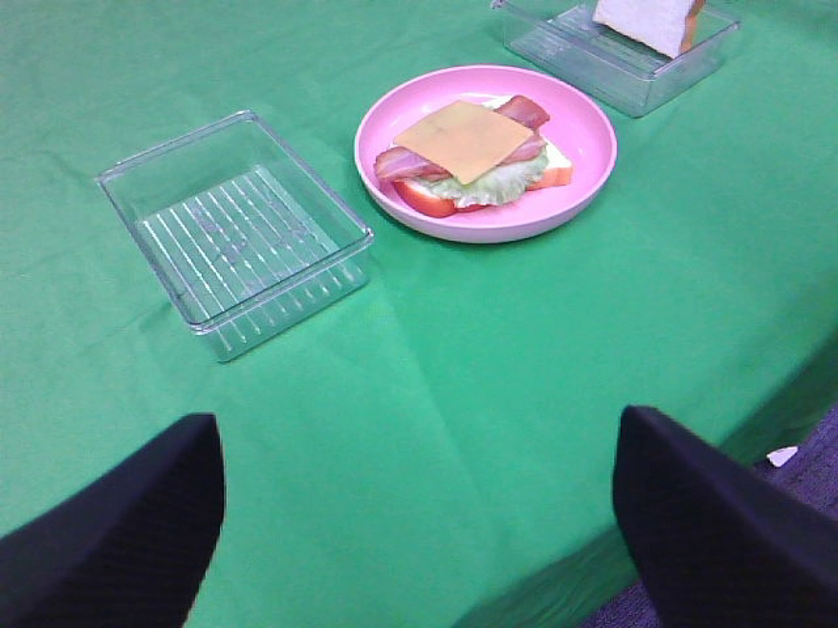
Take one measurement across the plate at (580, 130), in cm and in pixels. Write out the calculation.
Actual size ≈ 20.6 cm
Edges: (355, 154), (616, 154)
Size in the image = 616 − 355 = 261 px
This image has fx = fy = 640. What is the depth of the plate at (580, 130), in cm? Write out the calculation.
Depth = focal length × actual size ÷ size in the image = 640 × 20.6 ÷ 261 = 50.5 cm
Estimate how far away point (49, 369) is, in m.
0.43
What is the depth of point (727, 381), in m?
0.41
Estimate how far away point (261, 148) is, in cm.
54.4
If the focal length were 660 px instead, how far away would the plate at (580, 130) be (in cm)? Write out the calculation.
Depth = focal length × actual size ÷ size in the image = 660 × 20.6 ÷ 261 = 52.1 cm
